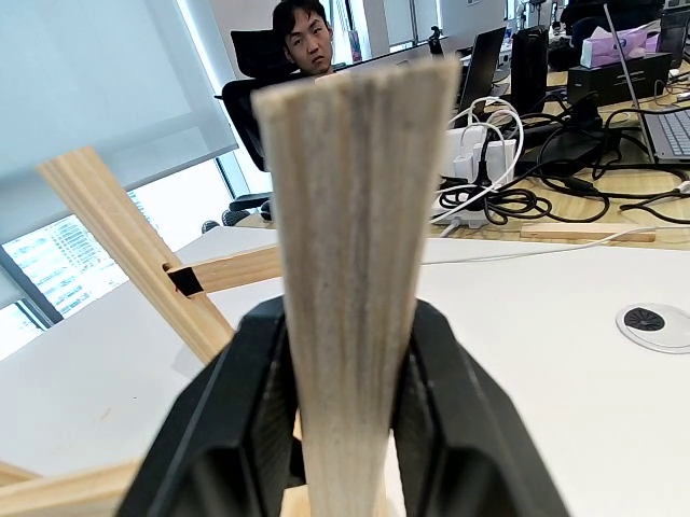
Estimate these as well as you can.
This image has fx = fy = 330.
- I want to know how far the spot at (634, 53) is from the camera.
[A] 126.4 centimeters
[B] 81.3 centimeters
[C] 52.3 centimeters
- [B] 81.3 centimeters
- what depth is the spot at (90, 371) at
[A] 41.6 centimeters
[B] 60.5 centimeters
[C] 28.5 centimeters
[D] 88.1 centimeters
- [A] 41.6 centimeters
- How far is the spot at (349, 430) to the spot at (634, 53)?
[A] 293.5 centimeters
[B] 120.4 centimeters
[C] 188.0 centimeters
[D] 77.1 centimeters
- [B] 120.4 centimeters
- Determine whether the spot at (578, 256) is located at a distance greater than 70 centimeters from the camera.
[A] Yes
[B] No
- [B] No
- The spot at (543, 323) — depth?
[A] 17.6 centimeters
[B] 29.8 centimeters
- [B] 29.8 centimeters
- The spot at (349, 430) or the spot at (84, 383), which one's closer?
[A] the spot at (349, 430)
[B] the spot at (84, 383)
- [A] the spot at (349, 430)
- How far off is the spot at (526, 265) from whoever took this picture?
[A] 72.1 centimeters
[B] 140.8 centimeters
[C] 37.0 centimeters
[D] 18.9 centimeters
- [C] 37.0 centimeters
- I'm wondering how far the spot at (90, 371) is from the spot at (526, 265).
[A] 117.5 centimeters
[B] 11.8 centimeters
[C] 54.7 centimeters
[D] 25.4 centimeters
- [C] 54.7 centimeters
